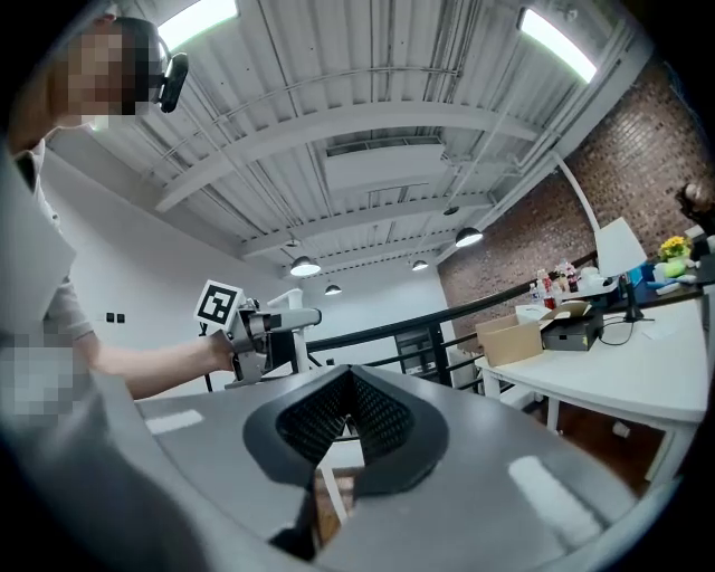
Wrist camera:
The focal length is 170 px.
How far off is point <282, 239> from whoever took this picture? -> Depth: 309 cm.
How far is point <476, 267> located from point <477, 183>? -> 242 cm
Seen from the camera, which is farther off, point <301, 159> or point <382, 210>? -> Point <382, 210>, by depth.
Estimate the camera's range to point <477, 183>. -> Estimated at 270 cm.
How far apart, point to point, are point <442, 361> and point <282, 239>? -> Best guess: 319 cm.
